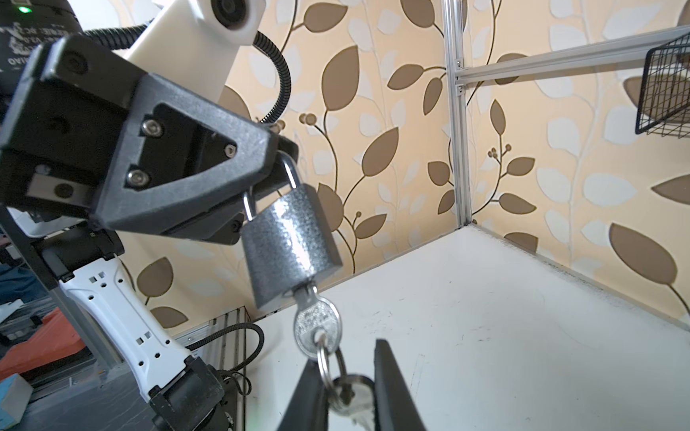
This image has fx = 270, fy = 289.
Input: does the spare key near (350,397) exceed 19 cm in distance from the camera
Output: no
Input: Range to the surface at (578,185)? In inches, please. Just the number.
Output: 21.2
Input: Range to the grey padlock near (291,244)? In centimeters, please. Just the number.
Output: 8.3
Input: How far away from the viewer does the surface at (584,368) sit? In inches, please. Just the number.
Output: 16.3
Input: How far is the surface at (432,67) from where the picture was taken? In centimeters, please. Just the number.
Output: 71.9
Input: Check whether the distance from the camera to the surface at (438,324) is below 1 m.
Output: yes
